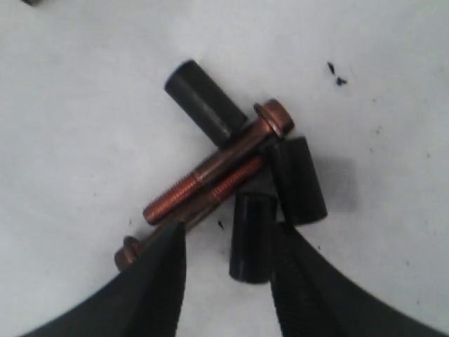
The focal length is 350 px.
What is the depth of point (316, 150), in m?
0.16
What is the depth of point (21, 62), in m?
0.15
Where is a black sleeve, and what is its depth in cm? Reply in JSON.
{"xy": [252, 239], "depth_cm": 14.0}
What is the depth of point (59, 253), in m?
0.15
